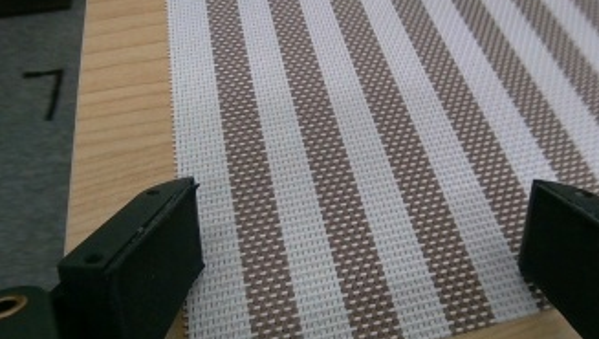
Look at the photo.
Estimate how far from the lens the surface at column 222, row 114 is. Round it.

12 cm

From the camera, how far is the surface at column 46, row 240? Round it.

81 cm

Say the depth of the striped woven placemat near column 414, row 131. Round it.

12 cm

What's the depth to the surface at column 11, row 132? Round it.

95 cm

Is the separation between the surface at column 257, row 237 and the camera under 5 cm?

no

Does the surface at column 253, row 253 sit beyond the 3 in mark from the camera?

yes

